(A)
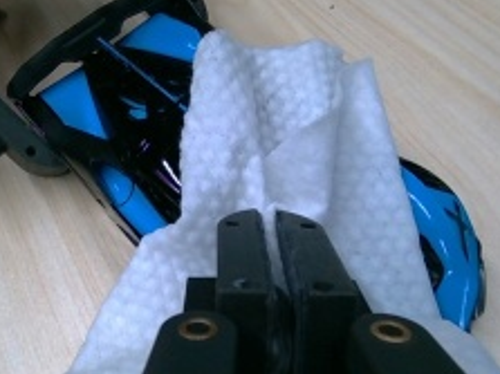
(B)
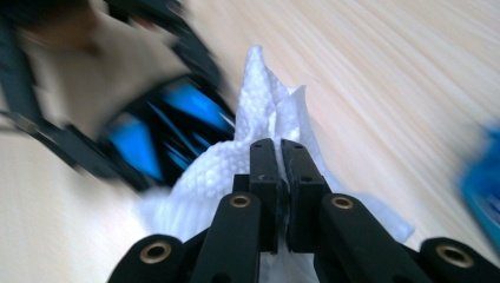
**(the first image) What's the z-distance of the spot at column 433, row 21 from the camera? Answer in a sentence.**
The spot at column 433, row 21 has a depth from the camera of 192 mm.

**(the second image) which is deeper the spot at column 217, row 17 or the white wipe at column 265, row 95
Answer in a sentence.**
Between the spot at column 217, row 17 and the white wipe at column 265, row 95, the object deeper in the scene is the spot at column 217, row 17.

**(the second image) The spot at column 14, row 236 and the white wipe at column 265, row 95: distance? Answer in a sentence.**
distance from the spot at column 14, row 236 to the white wipe at column 265, row 95 is roughly 148 mm

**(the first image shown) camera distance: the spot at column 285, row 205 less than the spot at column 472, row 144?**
yes

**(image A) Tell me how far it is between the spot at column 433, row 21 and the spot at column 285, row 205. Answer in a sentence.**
The real-world distance between the spot at column 433, row 21 and the spot at column 285, row 205 is approximately 126 mm.

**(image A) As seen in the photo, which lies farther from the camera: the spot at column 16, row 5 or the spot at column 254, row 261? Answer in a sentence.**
Given the spot at column 16, row 5 and the spot at column 254, row 261, the farther one from the lens is the spot at column 16, row 5.

